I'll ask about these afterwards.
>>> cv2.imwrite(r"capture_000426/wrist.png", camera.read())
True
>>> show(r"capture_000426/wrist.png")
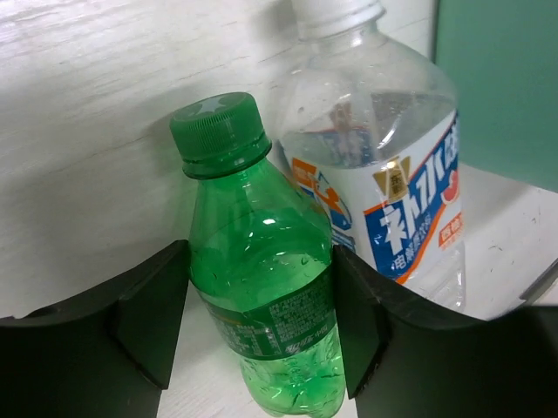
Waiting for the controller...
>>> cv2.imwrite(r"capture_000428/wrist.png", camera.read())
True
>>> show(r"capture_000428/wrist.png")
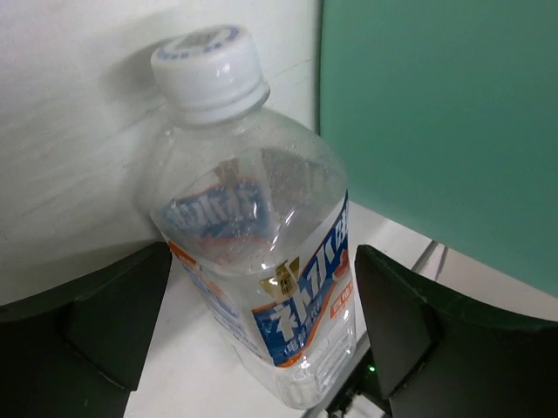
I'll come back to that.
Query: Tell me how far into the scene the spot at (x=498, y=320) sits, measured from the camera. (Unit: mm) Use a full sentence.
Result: The spot at (x=498, y=320) sits 66 millimeters from the camera.
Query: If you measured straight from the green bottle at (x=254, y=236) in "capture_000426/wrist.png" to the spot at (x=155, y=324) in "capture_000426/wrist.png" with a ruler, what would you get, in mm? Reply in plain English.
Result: Straight-line distance, the green bottle at (x=254, y=236) in "capture_000426/wrist.png" to the spot at (x=155, y=324) in "capture_000426/wrist.png": 41 millimeters.
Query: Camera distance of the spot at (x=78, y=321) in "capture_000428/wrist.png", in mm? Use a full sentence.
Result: The camera sees the spot at (x=78, y=321) in "capture_000428/wrist.png" at a depth of 83 millimeters.
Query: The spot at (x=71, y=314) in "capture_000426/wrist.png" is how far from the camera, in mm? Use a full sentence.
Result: The spot at (x=71, y=314) in "capture_000426/wrist.png" appears at a camera distance of 72 millimeters.
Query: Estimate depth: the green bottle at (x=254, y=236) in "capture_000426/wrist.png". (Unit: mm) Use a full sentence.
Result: Measured from the camera, the green bottle at (x=254, y=236) in "capture_000426/wrist.png" is 115 millimeters away.
